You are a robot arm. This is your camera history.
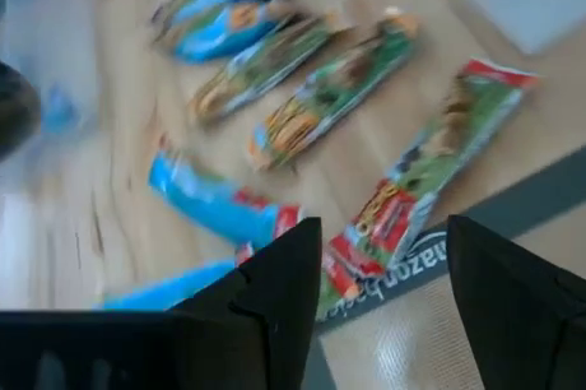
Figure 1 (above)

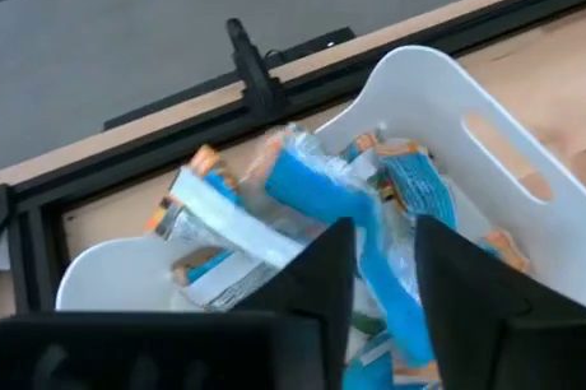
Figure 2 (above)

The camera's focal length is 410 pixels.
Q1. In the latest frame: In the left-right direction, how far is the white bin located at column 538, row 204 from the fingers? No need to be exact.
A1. Right 0.08 meters.

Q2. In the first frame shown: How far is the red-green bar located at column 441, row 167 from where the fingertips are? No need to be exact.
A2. 0.11 meters.

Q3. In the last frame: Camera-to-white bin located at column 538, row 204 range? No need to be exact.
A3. 0.20 meters.

